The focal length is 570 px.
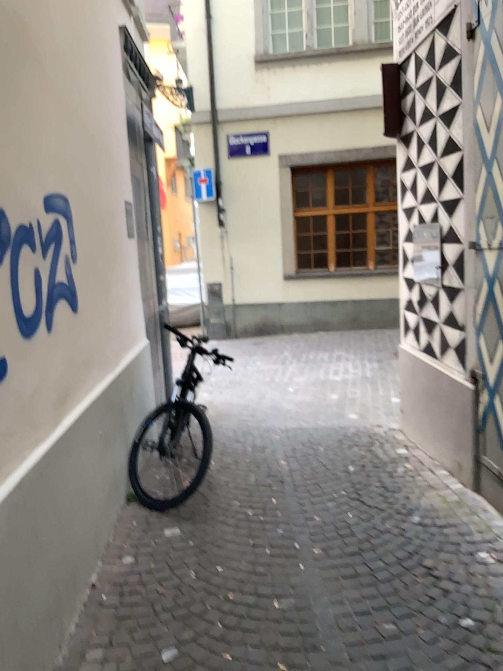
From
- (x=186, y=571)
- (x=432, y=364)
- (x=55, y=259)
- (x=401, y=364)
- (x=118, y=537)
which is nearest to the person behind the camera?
(x=55, y=259)

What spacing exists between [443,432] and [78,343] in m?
2.43

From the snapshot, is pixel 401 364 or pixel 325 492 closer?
pixel 325 492

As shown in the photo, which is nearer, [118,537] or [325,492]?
[118,537]

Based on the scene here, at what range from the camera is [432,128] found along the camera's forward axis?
143 inches

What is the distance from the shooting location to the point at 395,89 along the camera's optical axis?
4328 mm

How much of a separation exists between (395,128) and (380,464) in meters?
2.53

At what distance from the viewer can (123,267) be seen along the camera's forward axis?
4.07 meters

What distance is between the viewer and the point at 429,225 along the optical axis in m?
3.79

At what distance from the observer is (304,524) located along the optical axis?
3227mm

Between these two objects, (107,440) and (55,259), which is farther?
(107,440)

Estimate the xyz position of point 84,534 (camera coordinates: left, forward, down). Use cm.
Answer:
(77, 259, 92)

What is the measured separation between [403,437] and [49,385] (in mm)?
3064

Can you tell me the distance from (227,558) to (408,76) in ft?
11.0

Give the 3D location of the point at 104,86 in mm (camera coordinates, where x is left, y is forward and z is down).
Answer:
(962, 3684, -1607)

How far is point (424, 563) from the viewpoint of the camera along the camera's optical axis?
272 centimetres

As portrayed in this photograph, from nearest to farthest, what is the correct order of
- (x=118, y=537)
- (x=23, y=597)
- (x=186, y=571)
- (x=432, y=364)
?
(x=23, y=597), (x=186, y=571), (x=118, y=537), (x=432, y=364)

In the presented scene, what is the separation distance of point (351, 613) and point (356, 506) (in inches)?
41.3

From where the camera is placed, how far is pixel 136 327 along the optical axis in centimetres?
448

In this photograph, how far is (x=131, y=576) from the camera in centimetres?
267

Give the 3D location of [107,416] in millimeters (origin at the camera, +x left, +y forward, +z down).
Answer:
(817, 3186, 468)

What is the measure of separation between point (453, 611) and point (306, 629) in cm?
62

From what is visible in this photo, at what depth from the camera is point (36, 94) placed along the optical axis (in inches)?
93.0
